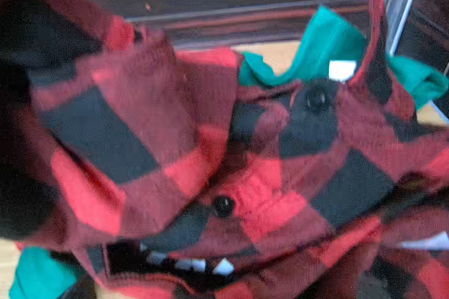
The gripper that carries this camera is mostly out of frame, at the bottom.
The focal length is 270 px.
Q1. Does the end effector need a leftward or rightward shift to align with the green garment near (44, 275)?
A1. left

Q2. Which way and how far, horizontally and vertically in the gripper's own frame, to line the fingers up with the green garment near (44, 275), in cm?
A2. left by 10.4, down by 5.7

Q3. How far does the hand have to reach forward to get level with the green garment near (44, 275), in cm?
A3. 4.7

